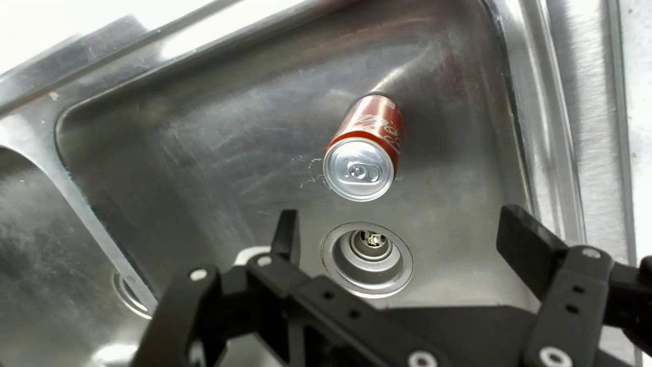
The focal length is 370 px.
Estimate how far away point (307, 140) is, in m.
0.396
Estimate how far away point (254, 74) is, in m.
0.370
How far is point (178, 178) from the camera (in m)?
0.436
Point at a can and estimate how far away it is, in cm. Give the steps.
Location: (363, 151)
Edges: (333, 138), (398, 156)
Apparent size = √((398 − 333)² + (156 − 138)²) = 67 px
Physical size ≈ 5.0 cm
Depth = focal length × physical size ÷ apparent size = 370 × 5.0 ÷ 67 = 27.6 cm
